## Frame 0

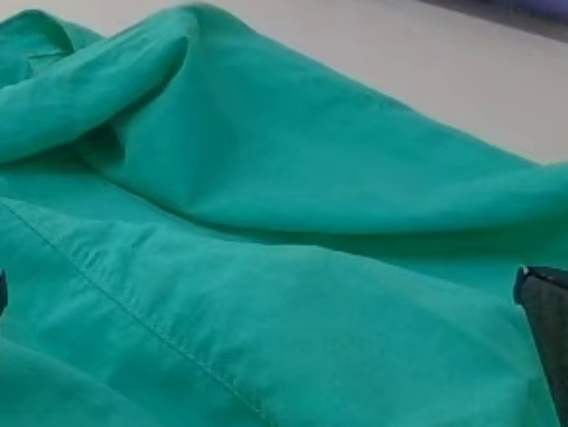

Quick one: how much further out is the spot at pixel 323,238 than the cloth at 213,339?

The additional distance from the camera to the spot at pixel 323,238, beyond the cloth at 213,339, is 0.080 metres.

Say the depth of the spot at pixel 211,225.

The distance from the camera to the spot at pixel 211,225 comes out to 0.256 metres.

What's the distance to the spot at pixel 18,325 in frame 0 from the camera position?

The spot at pixel 18,325 in frame 0 has a depth from the camera of 0.189 metres.

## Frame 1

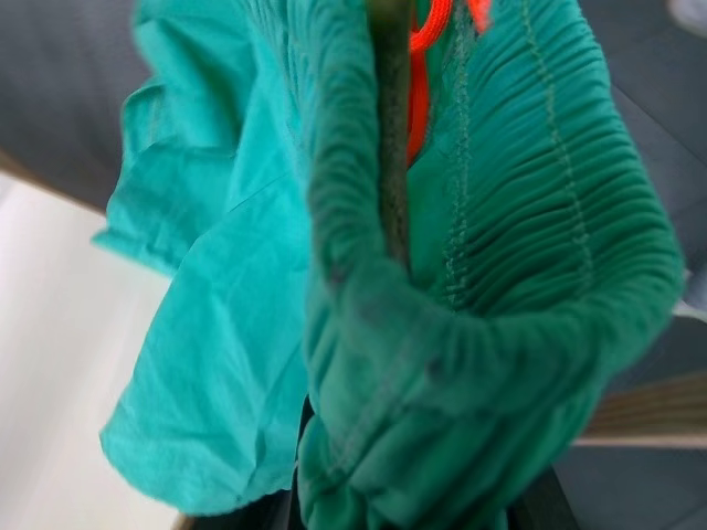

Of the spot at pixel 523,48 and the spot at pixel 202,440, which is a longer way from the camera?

Comparing how far the spot at pixel 523,48 and the spot at pixel 202,440 are from the camera, the farther is the spot at pixel 202,440.

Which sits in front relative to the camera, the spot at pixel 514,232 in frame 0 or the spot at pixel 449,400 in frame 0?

From the camera's viewpoint, the closer of the spot at pixel 514,232 in frame 0 and the spot at pixel 449,400 in frame 0 is the spot at pixel 449,400 in frame 0.

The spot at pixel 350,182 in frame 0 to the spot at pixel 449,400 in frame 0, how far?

The segment joining the spot at pixel 350,182 in frame 0 and the spot at pixel 449,400 in frame 0 has a length of 0.119 metres.

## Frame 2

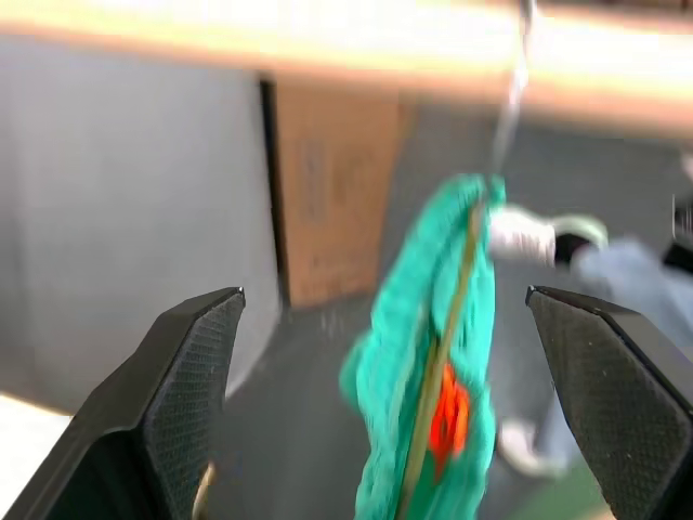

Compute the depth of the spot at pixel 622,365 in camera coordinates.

From the lens, the spot at pixel 622,365 is about 0.072 metres away.

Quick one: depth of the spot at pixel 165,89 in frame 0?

The z-distance from the camera to the spot at pixel 165,89 in frame 0 is 0.260 metres.

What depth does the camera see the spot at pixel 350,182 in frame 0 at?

The camera is separated from the spot at pixel 350,182 in frame 0 by 0.278 metres.

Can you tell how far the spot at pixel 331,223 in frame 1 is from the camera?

The spot at pixel 331,223 in frame 1 lies at roughly 0.070 metres from the camera.

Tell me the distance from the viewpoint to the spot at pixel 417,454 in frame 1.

The range from the camera to the spot at pixel 417,454 in frame 1 is 0.063 metres.

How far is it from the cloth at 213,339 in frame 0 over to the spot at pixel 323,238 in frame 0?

The estimated distance from the spot at pixel 323,238 in frame 0 to the cloth at 213,339 in frame 0 is 0.088 metres.

